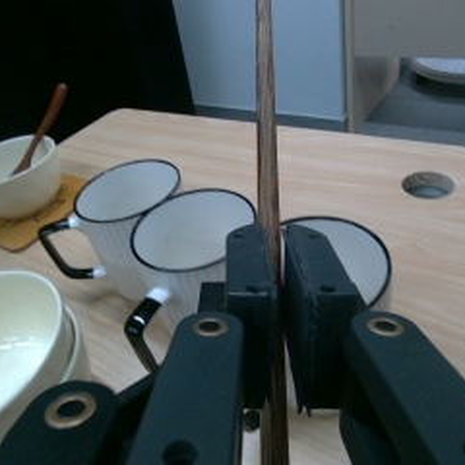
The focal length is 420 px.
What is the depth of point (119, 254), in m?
0.328
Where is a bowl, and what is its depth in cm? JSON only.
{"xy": [10, 198], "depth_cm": 47.1}
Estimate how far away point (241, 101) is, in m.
1.916
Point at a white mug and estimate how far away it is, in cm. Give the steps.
Position in the image: (140, 183)
Opposite edges: (86, 278), (123, 165)
Size in pixels = √((123 - 86)² + (278 - 165)²) = 119 px
Actual size ≈ 10.5 cm
Depth = focal length · actual size / size in pixels = 420 · 10.5 / 119 = 37.1 cm
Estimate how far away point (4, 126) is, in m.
1.407
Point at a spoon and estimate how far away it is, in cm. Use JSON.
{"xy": [59, 92], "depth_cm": 54.0}
